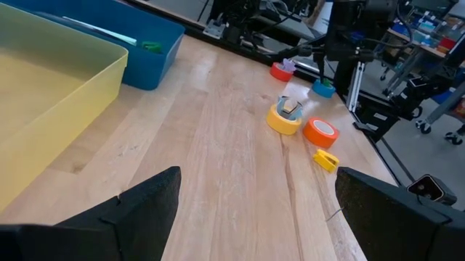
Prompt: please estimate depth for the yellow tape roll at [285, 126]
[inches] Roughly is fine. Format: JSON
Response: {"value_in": 16}

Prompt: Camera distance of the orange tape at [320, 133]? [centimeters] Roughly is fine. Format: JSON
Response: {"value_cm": 42}

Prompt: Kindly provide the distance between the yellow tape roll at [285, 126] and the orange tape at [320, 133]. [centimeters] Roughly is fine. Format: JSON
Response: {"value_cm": 7}

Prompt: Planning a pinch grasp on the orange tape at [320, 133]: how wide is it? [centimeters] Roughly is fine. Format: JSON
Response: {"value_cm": 6}

